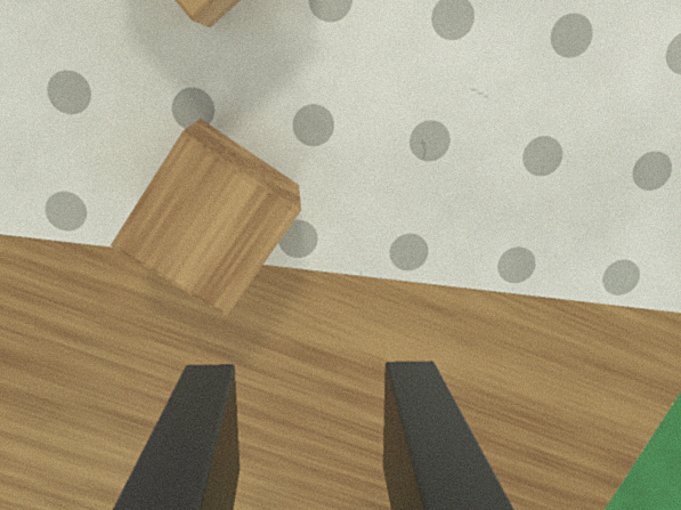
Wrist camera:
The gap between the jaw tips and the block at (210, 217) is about 64 mm.
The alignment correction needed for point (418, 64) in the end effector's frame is 32 mm right and 59 mm up.
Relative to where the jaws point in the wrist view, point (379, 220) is 12 mm up.
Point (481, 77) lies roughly 118 mm from the fingertips.
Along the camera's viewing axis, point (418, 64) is 177 mm out.
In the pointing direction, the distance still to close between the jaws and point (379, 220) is 92 mm.
